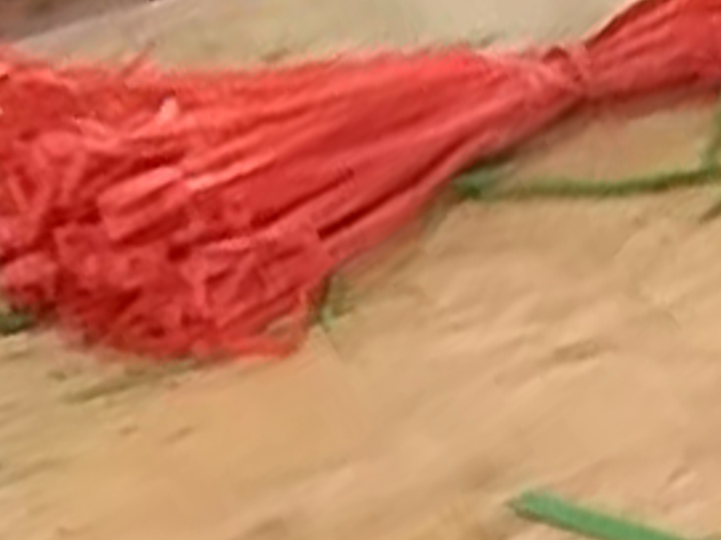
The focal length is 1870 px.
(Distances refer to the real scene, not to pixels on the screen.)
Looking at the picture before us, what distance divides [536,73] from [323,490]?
0.19 m

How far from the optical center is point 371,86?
56.9 centimetres

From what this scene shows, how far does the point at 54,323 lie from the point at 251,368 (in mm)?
63

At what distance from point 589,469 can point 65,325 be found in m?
0.16

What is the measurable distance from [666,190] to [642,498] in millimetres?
145

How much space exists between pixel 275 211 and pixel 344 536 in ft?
0.38

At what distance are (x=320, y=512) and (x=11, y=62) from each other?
199 mm

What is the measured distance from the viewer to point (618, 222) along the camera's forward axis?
58.0 cm

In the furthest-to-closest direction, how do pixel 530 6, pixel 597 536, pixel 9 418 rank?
pixel 530 6 > pixel 9 418 > pixel 597 536

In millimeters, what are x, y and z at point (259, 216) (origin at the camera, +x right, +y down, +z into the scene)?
(-28, -15, 543)

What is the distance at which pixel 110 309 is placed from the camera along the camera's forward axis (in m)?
0.54

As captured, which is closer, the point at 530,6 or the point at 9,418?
the point at 9,418

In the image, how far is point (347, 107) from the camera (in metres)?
0.56

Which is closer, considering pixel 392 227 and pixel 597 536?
pixel 597 536

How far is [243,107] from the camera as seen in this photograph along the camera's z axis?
55.0 cm

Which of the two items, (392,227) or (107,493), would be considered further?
(392,227)

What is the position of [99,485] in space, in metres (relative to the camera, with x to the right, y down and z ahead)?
(-0.067, 0.056, 0.492)

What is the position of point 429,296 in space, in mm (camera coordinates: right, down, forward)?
(20, 8, 551)

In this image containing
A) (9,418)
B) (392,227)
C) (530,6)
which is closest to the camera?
(9,418)

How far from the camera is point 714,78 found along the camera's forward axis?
0.63m

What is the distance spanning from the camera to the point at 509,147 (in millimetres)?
600

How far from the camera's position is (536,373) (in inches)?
20.35

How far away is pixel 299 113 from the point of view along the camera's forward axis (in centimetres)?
55.1
